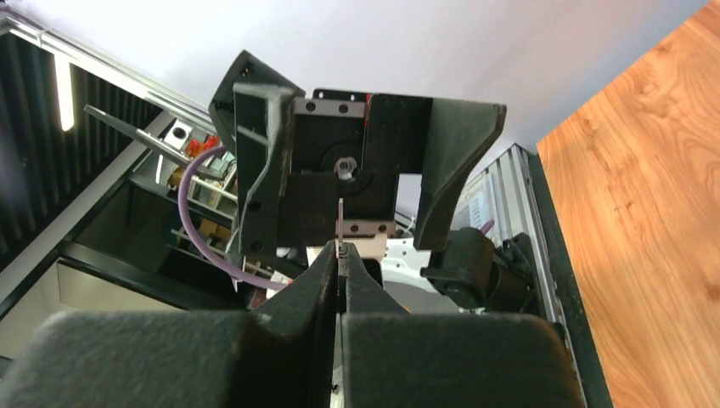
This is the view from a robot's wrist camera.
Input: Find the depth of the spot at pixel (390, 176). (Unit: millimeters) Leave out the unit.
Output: 248
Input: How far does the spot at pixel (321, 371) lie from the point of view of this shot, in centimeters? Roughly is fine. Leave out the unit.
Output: 8
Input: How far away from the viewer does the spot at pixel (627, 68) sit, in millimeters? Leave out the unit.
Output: 549
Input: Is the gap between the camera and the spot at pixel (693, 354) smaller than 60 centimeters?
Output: yes
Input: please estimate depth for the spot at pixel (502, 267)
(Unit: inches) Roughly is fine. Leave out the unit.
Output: 19
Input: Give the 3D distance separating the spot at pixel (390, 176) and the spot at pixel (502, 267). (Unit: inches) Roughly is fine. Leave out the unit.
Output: 12
